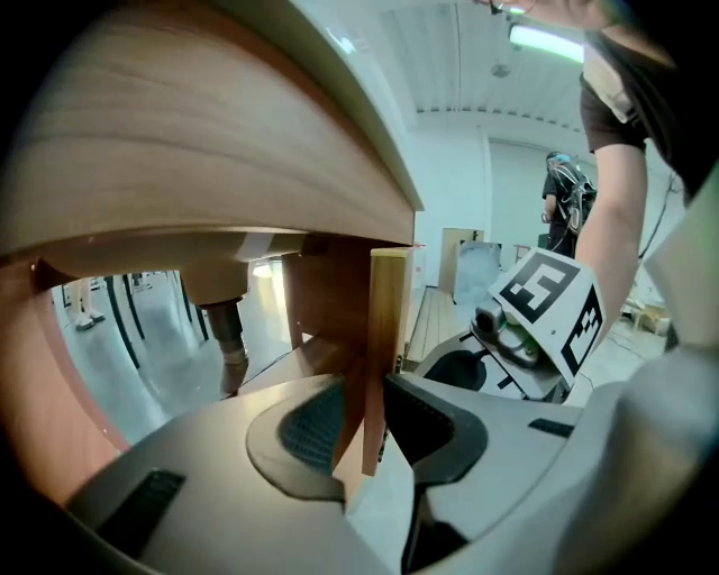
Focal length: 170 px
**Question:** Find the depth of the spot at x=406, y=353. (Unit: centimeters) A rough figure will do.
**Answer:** 87 cm

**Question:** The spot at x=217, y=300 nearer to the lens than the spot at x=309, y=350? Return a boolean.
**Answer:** true

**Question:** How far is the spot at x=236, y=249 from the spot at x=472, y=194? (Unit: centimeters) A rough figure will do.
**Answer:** 289 cm

